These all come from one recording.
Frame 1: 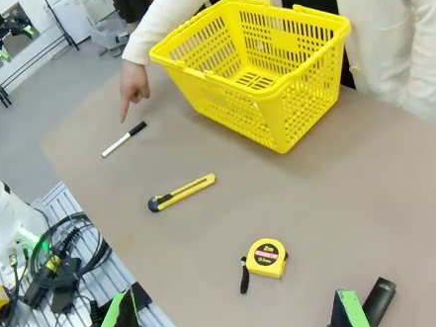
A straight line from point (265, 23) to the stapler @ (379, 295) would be 605 millimeters long.
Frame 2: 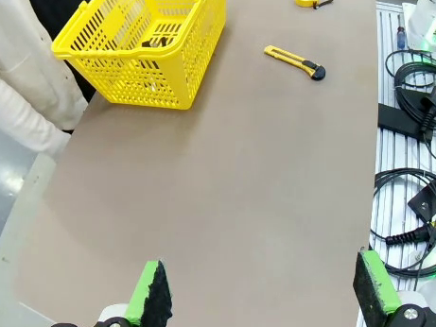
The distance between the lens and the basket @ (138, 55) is 486 millimeters.
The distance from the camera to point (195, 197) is 564 millimeters.
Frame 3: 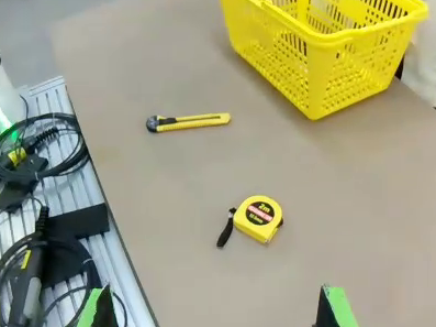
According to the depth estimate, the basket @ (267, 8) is 568 millimeters from the camera.
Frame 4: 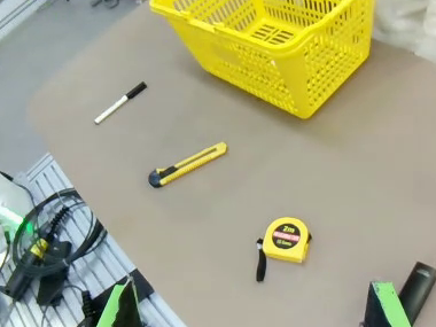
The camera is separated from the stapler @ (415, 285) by 426 millimeters.
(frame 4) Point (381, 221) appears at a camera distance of 528 millimeters.
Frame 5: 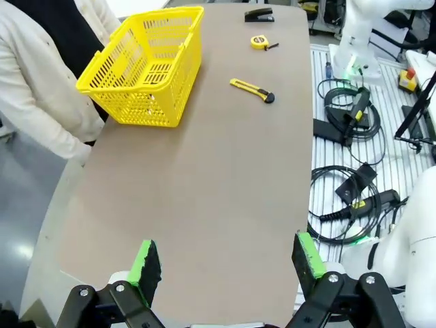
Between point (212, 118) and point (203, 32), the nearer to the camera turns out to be point (212, 118).
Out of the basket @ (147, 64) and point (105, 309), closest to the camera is point (105, 309).
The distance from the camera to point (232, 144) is 604 millimeters.
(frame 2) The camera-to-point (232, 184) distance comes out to 563 millimeters.
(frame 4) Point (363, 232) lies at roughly 529 millimeters from the camera.
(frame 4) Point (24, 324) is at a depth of 803 millimeters.
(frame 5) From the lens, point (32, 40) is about 424 millimeters away.
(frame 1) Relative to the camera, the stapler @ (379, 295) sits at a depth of 422 millimeters.
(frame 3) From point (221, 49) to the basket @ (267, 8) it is 274 millimeters.
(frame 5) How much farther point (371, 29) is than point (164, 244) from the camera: 178 millimeters.
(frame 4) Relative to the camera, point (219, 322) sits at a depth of 526 millimeters.
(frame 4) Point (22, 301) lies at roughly 842 millimeters from the camera.
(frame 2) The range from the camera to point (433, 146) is 676 millimeters.
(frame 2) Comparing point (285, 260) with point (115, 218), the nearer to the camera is point (285, 260).
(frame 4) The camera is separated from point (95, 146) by 828 millimeters.
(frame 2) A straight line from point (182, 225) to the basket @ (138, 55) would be 274 millimeters long.
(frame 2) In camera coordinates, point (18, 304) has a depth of 1424 millimeters.
